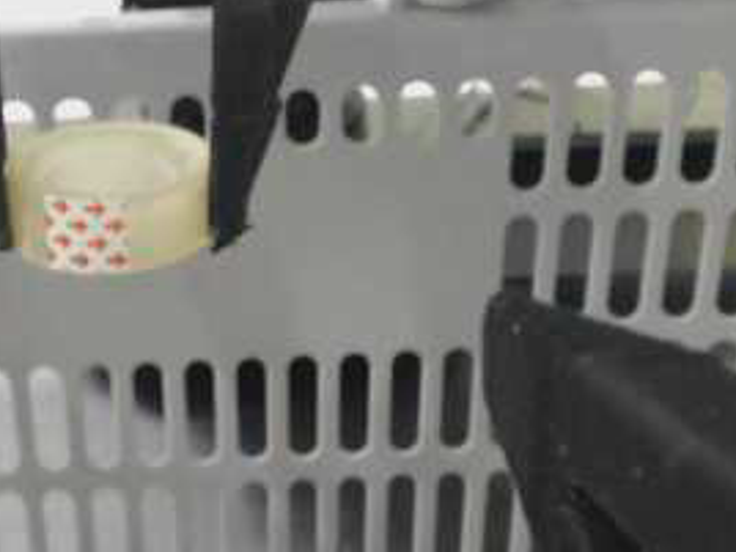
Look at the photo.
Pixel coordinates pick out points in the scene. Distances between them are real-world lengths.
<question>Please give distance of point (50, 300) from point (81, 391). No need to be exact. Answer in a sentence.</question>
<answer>Point (50, 300) and point (81, 391) sit about 2 centimeters from each other.</answer>
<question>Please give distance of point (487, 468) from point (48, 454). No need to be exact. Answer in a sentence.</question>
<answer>Point (487, 468) and point (48, 454) sit about 10 centimeters from each other.</answer>
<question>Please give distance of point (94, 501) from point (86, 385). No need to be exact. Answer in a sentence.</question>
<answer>Point (94, 501) and point (86, 385) sit about 3 centimeters from each other.</answer>
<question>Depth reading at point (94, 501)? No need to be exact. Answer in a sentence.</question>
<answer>The scene depth at point (94, 501) is 40 centimeters.</answer>
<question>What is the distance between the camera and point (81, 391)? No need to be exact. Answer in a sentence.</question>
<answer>From where the picture was taken, point (81, 391) is about 40 centimeters away.</answer>
